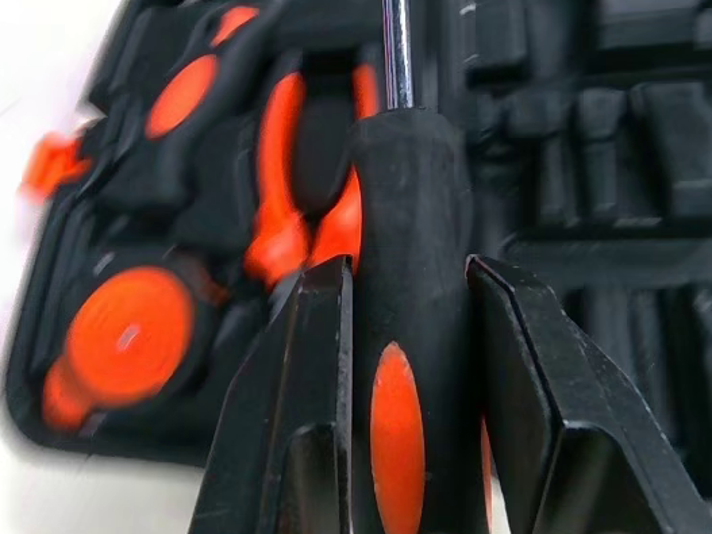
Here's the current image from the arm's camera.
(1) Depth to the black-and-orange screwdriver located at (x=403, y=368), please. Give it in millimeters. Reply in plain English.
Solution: 77 millimetres.
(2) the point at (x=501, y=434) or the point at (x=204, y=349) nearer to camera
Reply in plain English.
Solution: Closer: the point at (x=501, y=434)
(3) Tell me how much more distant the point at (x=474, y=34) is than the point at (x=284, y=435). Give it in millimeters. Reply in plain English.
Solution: Looks like 140 millimetres.
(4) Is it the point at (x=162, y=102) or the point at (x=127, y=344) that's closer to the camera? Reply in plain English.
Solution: Closer: the point at (x=127, y=344)
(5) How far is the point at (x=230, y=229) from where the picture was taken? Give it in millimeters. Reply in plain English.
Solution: Looks like 185 millimetres.
